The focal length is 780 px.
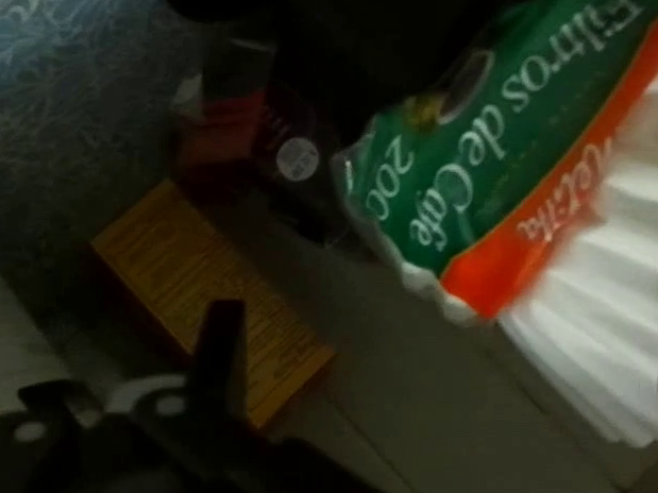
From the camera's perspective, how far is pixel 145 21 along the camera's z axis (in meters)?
0.252

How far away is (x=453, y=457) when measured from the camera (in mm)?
386

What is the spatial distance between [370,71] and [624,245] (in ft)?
0.259

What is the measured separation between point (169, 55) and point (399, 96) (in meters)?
0.119

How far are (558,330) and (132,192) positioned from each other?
0.741 feet

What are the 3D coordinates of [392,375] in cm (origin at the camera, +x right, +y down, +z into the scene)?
(3.2, 6.5, 39.4)

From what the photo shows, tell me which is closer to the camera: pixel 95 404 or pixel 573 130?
pixel 573 130

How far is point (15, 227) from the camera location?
29.5 centimetres

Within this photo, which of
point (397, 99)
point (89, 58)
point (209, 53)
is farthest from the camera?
point (209, 53)

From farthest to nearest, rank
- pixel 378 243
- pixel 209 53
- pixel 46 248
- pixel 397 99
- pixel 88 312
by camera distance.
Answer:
pixel 88 312 > pixel 46 248 > pixel 209 53 > pixel 378 243 > pixel 397 99

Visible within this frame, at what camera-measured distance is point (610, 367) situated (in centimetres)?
17.5

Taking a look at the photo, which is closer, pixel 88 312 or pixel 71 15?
pixel 71 15

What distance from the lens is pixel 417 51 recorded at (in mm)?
188

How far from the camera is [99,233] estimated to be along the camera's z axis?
0.360m

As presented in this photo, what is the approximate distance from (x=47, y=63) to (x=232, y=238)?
0.170 m

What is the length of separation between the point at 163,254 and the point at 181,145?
6.1 cm

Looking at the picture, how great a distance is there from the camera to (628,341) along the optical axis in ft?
0.560

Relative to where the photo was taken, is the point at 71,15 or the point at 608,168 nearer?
the point at 608,168

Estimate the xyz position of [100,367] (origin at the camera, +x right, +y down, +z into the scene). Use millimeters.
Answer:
(-125, 66, 421)

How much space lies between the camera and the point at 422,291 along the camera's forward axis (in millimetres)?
214

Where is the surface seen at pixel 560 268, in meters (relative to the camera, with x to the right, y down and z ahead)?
(0.051, 0.005, 0.175)

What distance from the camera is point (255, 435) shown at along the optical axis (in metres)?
0.101

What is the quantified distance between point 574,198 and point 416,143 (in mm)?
39
